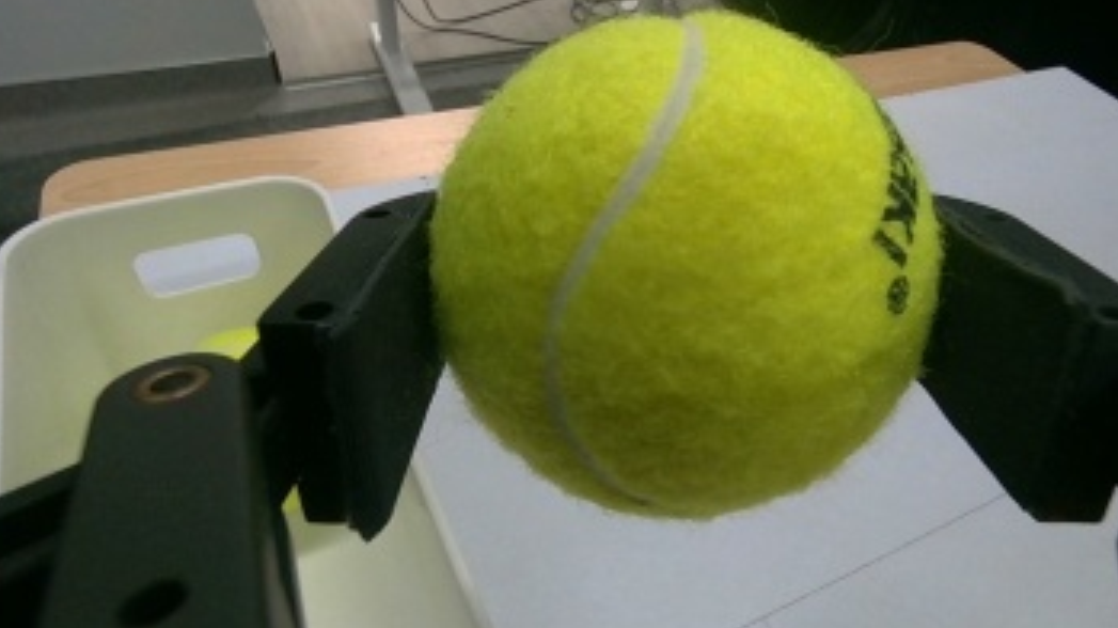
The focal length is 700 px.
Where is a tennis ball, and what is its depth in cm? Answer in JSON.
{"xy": [690, 245], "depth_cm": 7.6}
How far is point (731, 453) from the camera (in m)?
0.08
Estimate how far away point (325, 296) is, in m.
0.08
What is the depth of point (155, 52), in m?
1.56
